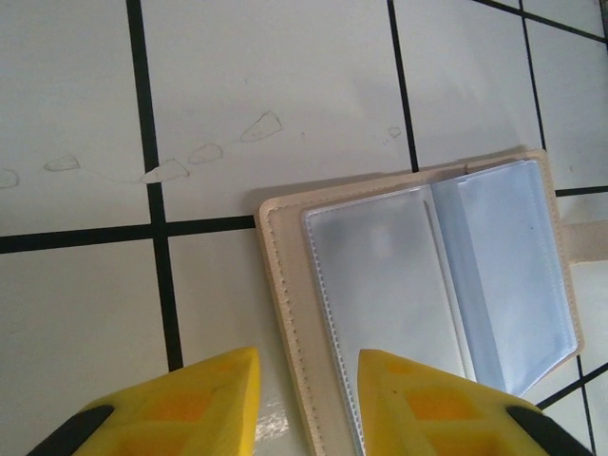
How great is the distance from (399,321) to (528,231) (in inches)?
3.34

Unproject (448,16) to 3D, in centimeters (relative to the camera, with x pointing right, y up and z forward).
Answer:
(6.8, 9.8, 17.1)

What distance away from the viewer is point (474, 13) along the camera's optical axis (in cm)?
18.1

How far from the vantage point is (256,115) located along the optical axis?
0.389 ft

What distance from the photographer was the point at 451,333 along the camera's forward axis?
14.4 cm

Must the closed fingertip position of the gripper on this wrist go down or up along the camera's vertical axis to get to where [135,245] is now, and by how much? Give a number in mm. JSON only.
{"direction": "up", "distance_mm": 30}

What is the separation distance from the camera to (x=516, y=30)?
0.198 m

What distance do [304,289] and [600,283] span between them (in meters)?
0.195

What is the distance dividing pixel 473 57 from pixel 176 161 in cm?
15.1

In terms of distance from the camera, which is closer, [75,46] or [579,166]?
[75,46]

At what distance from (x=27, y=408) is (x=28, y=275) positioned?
0.030 metres

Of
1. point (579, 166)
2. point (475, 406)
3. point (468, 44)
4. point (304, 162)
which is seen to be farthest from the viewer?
point (579, 166)

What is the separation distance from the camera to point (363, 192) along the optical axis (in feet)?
0.447

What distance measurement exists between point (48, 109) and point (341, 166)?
87mm

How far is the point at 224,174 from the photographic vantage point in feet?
0.365

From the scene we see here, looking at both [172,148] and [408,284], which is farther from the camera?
[408,284]

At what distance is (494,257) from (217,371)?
128 millimetres

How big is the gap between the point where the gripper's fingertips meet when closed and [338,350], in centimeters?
3.1

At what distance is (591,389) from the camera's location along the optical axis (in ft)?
0.651

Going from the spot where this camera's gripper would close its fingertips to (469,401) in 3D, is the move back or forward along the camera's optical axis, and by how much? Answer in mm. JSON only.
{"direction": "back", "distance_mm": 27}

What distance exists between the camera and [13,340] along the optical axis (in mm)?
83

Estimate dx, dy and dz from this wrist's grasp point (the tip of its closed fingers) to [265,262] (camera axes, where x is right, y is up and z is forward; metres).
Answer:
(-0.013, 0.024, 0.021)

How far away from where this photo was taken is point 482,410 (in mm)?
63

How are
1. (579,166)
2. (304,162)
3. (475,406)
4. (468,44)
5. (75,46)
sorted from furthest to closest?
(579,166)
(468,44)
(304,162)
(75,46)
(475,406)

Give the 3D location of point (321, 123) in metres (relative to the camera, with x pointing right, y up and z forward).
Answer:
(0.007, 0.037, 0.130)

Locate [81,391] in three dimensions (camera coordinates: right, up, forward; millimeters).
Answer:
(-53, -38, 89)
